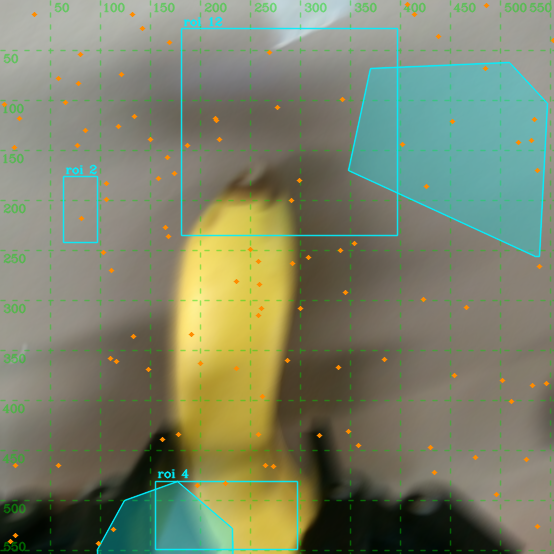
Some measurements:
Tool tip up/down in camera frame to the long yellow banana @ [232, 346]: up
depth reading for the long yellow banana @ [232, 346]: 125 millimetres
